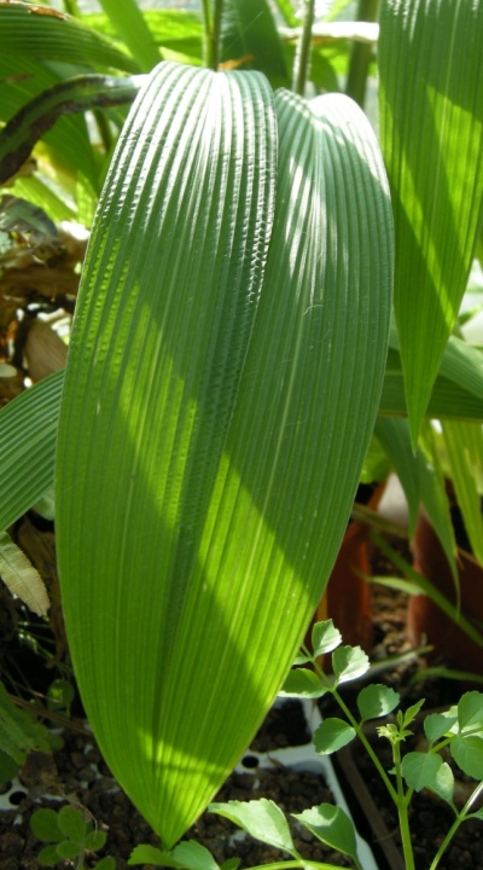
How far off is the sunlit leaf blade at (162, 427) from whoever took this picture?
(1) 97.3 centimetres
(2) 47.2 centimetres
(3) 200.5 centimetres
2
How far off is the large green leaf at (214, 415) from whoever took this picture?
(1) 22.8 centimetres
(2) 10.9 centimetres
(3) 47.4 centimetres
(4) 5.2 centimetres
3
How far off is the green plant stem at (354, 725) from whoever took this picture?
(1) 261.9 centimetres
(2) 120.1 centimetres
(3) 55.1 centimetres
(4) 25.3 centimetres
3
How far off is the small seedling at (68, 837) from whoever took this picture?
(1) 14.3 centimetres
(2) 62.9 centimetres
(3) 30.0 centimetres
2
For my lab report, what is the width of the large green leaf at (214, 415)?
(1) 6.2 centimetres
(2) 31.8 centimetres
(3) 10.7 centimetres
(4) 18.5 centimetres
3
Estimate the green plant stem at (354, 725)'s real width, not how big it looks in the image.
0.3 centimetres.
